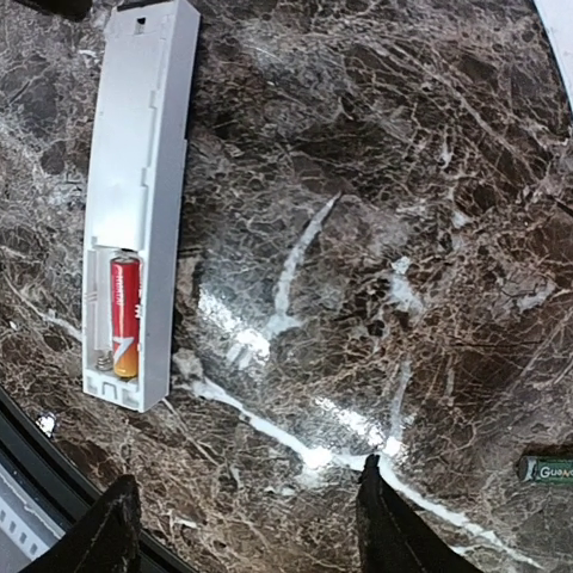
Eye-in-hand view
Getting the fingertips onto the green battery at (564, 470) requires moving 11.4 cm right, 1.8 cm down and 0.6 cm forward.
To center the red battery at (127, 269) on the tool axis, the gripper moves 4.0 cm left and 3.6 cm up.
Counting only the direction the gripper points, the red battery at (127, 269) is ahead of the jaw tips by 5.8 cm.
